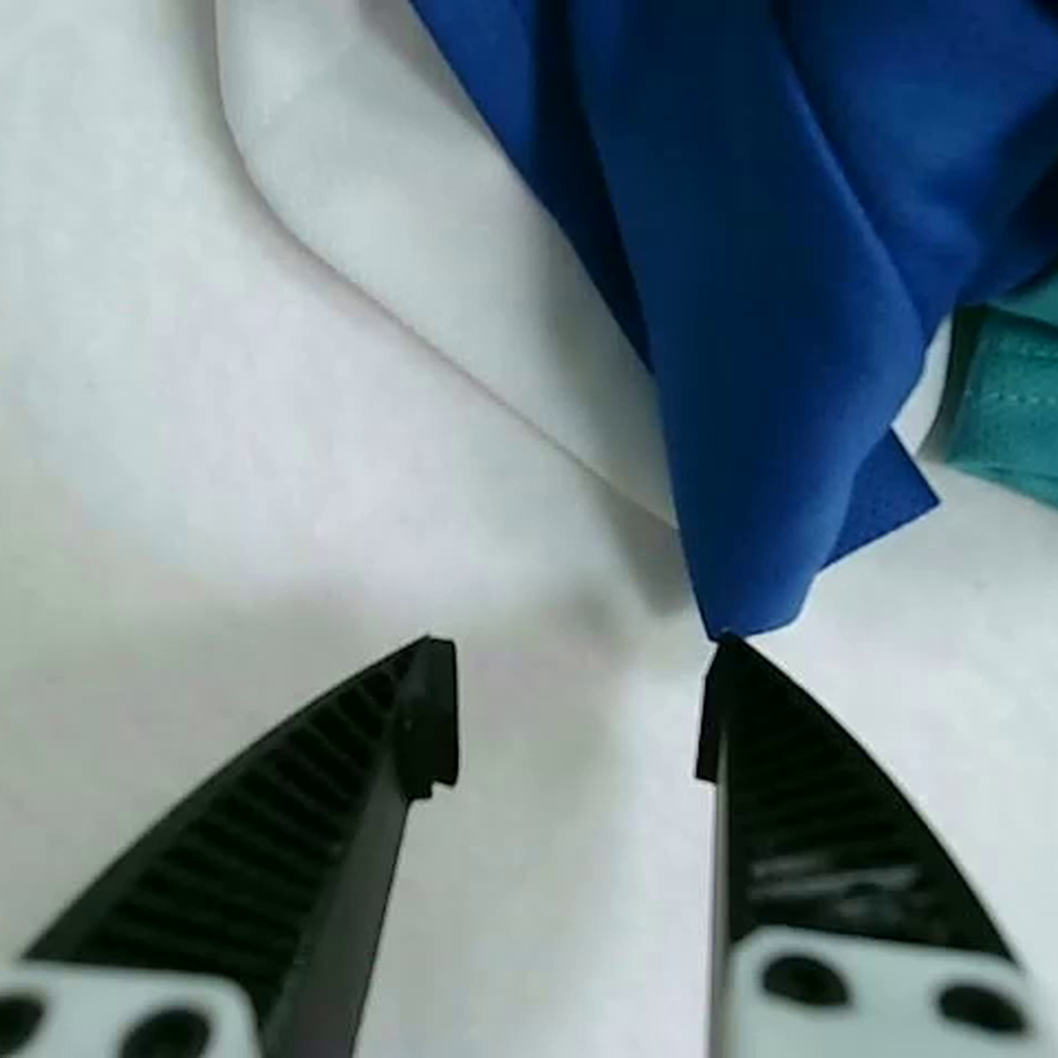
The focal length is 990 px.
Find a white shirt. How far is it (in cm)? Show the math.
Position in the image: (395, 199)
Endpoints: (385, 303), (537, 201)
Size in pixels = √((537 − 385)² + (303 − 201)²) = 183 px
Physical size ≈ 2.8 cm
Depth = focal length × physical size ÷ size in pixels = 990 × 2.8 ÷ 183 = 15.1 cm
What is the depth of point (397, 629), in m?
0.143
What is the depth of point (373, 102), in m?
0.154
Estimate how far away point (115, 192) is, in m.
0.152
